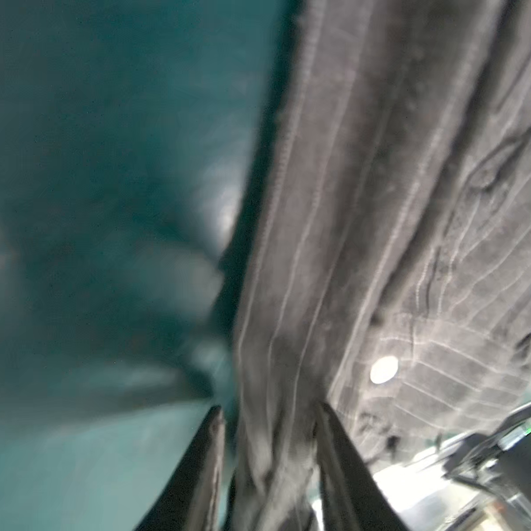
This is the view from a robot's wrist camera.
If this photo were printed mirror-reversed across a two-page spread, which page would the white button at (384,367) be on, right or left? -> Left.
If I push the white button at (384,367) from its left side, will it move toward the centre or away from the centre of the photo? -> Away from the centre.
